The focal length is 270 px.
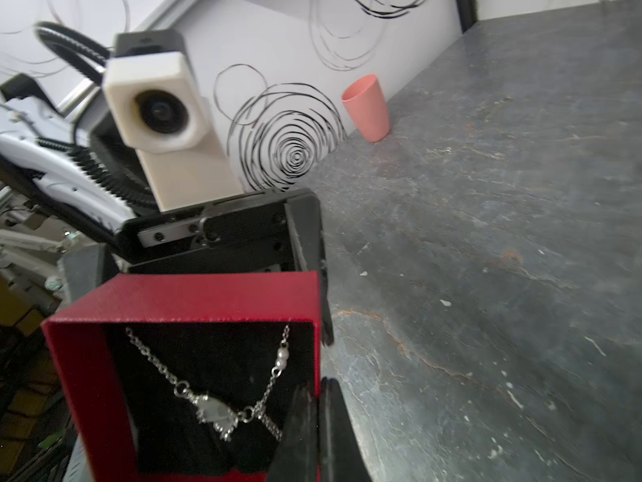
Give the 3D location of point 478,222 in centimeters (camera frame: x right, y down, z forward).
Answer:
(19.5, -2.2, 33.8)

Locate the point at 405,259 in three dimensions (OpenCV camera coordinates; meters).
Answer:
(0.113, 0.023, 0.364)

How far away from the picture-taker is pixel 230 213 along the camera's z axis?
0.496 ft

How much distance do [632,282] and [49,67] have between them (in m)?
0.867

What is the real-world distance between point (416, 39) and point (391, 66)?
0.083m

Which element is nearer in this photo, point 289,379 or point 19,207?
point 289,379

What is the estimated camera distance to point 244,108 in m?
0.631

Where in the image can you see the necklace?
[213,411]

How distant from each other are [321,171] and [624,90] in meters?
0.479

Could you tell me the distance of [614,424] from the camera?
190 mm

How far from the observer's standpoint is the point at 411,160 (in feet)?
1.568

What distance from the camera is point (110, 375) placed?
98 millimetres

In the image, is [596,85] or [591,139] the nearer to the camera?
[591,139]

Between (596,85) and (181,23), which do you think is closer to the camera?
(596,85)

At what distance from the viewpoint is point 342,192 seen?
53.9cm

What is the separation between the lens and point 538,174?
331mm

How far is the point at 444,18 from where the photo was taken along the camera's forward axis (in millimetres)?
681

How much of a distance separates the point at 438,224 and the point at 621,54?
327 mm
